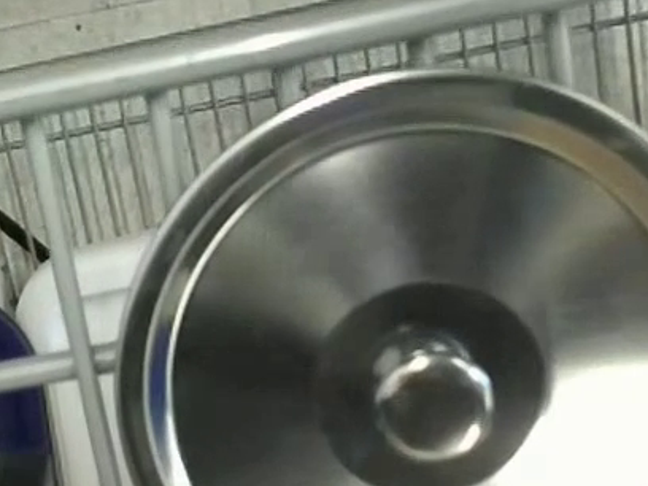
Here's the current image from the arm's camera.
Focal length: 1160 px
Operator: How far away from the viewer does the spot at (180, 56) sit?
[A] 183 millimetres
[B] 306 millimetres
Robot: A
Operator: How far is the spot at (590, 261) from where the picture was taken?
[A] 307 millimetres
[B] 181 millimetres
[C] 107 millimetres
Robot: B
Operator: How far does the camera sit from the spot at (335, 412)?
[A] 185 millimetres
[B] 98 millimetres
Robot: A
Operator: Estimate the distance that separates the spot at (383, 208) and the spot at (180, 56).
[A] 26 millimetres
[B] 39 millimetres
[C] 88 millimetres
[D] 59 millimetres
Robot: B
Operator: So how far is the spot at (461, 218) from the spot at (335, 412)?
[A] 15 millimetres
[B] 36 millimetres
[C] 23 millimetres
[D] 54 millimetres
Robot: B
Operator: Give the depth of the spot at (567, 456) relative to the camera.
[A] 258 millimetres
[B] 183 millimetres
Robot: B
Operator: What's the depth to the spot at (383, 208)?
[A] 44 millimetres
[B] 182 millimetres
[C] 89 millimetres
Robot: B
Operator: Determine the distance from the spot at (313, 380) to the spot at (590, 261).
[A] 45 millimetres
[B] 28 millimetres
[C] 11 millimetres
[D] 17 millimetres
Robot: A
